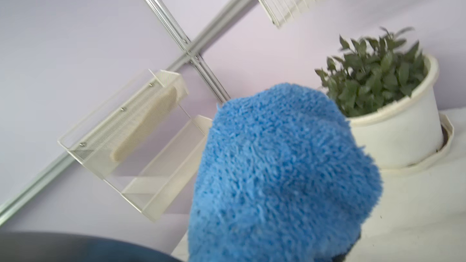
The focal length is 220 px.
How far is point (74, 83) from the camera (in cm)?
59.6
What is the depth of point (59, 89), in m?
0.576
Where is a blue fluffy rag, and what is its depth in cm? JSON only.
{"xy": [267, 200], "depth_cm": 5.7}
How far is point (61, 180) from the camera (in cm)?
57.6
